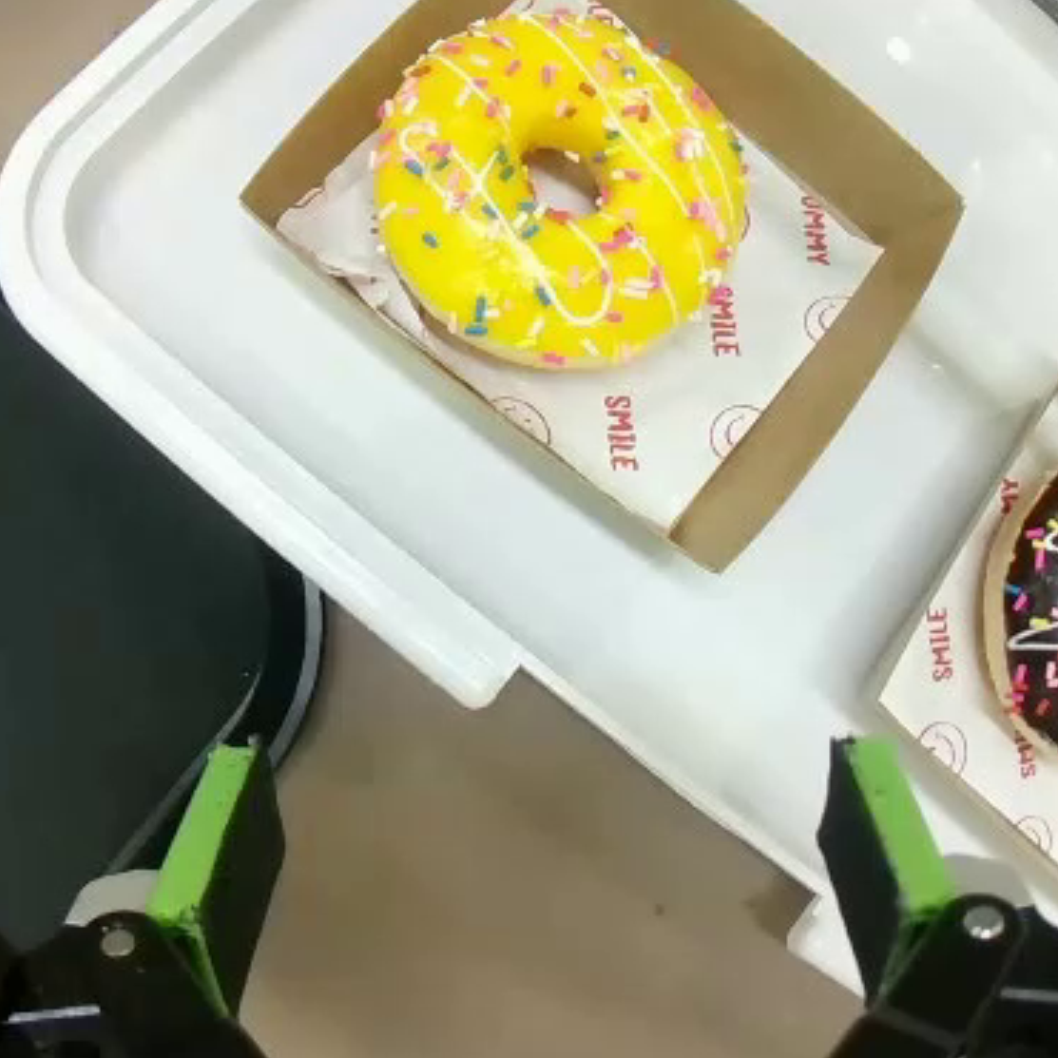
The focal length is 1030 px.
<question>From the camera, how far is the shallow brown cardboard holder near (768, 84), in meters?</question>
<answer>It's 0.264 m away.</answer>
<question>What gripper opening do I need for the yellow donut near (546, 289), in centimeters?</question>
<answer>Somewhere near 8.9 cm.</answer>
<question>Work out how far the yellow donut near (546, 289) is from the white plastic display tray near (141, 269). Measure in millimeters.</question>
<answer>The distance is about 102 mm.</answer>
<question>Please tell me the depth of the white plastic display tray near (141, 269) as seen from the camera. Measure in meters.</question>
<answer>About 0.245 m from the camera.</answer>
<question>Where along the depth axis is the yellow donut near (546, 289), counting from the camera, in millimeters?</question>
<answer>Close to 231 mm.</answer>
